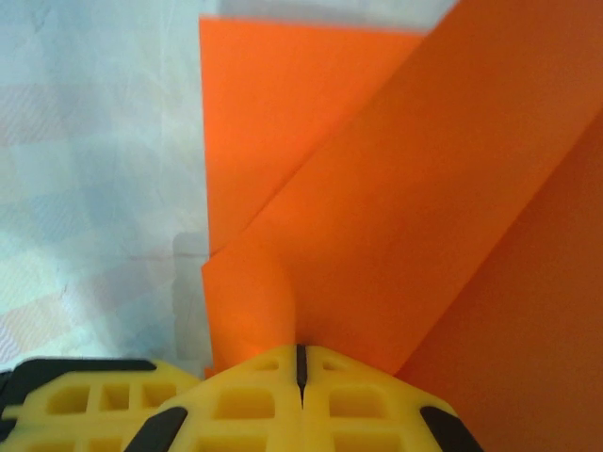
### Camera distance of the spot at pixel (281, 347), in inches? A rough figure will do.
Somewhere near 3 inches.

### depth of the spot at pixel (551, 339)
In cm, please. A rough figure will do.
That's 6 centimeters.

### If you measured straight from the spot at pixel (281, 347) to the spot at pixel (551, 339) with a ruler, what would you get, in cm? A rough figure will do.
5 centimeters or so.

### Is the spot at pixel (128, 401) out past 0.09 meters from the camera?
yes

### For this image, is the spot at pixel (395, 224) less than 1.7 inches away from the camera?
no

